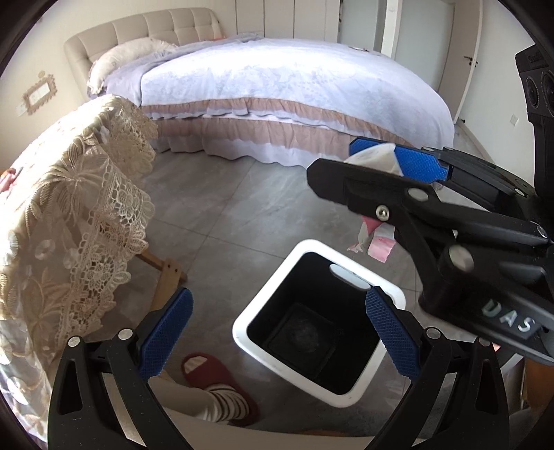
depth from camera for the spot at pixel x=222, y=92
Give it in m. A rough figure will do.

around 0.67 metres

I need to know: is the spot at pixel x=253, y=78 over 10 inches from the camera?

yes

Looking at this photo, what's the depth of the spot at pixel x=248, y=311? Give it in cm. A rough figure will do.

around 28 centimetres

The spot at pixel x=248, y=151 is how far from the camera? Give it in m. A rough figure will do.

around 0.89 metres

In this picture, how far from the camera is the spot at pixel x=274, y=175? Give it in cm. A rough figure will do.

around 88 centimetres

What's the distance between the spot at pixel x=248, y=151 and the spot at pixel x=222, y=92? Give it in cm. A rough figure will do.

around 29 centimetres

